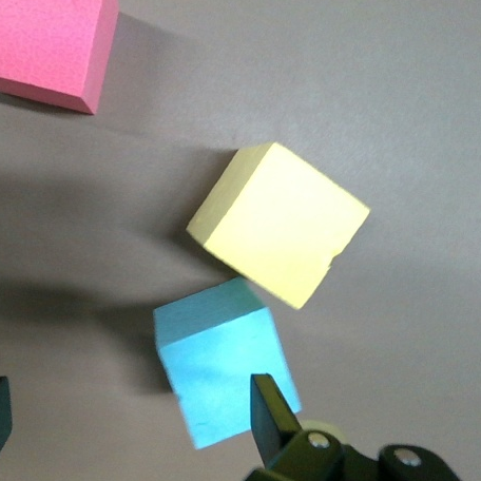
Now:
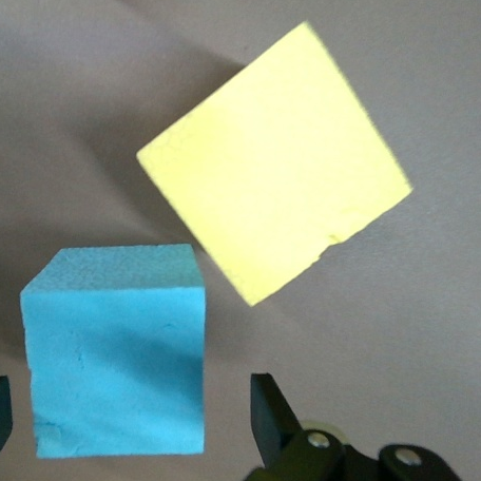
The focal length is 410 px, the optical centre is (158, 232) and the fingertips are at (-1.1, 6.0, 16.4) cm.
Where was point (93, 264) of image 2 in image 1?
[186, 313]
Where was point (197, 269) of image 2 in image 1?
[255, 296]
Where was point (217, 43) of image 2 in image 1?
[212, 142]
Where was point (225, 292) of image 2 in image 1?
[277, 306]
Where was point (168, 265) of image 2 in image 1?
[235, 298]
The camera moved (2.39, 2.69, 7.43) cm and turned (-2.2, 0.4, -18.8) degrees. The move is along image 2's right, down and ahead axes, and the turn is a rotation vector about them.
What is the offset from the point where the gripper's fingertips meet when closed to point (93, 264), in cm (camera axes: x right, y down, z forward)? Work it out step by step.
Match in image 1: (186, 313)
Lens distortion: small
With the camera's turn undone = (186, 313) rotated by (2.2, -0.4, 18.8) degrees = (158, 301)
Disparity in x = 158 - 93 = 65 px
Pixels from centre = 158 - 158 = 0 px
Depth = (focal length * move right - pixels from centre * move ahead) / disparity = (410 * 2.39 - 0 * 7.43) / 65 = (979.9 - 0) / 65 = 979.9 / 65 = 15.1 cm
Right of the camera = (x - centre x) * depth / focal length = (93 - 158) * 15.1 / 410 = -2.4 cm
Down from the camera = (y - centre y) * depth / focal length = (264 - 232) * 15.1 / 410 = 1.2 cm
Offset = (right, down, depth) - fingertips = (-2.4, 1.2, 15.1) - (-1.1, 6.0, 16.4) = (-1.3, -4.8, -1.3) cm
Between the fingers? no
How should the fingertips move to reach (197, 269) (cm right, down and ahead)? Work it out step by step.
Match in image 1: (255, 296)
Lens distortion: small
With the camera's turn undone = (255, 296) rotated by (2.2, -0.4, 18.8) degrees = (228, 307)
Disparity in y = 307 - 269 = 38 px
Pixels from centre = 307 - 232 = 75 px
Depth = (focal length * move down - pixels from centre * move ahead) / disparity = (410 * 2.69 - 75 * 7.43) / 38 = (1102.9 - 557.25) / 38 = 545.65 / 38 = 14.4 cm
Right of the camera = (x - centre x) * depth / focal length = (197 - 158) * 14.4 / 410 = 1.4 cm
Down from the camera = (y - centre y) * depth / focal length = (269 - 232) * 14.4 / 410 = 1.3 cm
Offset = (right, down, depth) - fingertips = (1.4, 1.3, 14.4) - (-1.1, 6.0, 16.4) = (2.5, -4.7, -2.0) cm
Between the fingers? no
